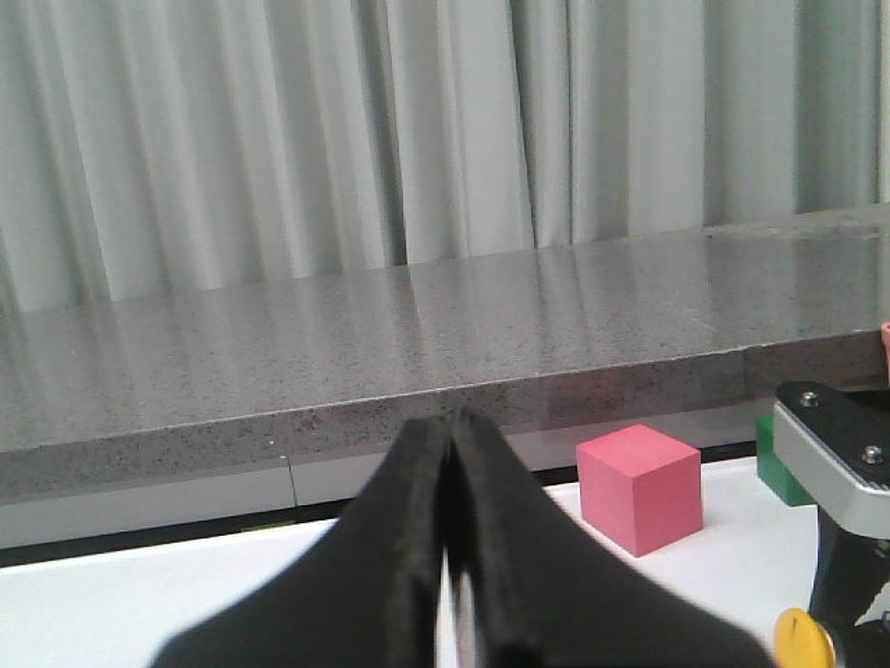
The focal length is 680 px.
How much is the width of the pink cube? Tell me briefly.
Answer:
The breadth of the pink cube is about 0.082 m.
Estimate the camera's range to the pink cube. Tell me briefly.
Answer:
Relative to the camera, the pink cube sits at a depth of 0.454 m.
